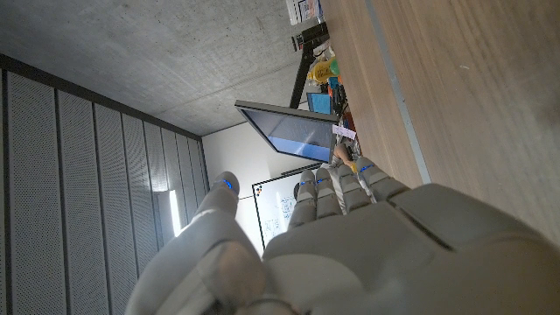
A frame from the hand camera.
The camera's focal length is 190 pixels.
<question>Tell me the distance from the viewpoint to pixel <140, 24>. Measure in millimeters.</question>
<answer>1034 mm</answer>
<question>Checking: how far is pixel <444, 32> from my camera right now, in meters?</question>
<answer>0.16 m</answer>
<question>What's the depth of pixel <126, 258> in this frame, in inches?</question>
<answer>54 in</answer>
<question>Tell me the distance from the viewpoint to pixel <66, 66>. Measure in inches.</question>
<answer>46 in</answer>
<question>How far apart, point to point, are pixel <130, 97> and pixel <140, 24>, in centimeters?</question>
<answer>72 cm</answer>
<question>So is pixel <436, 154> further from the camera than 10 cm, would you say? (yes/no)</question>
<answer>Yes</answer>
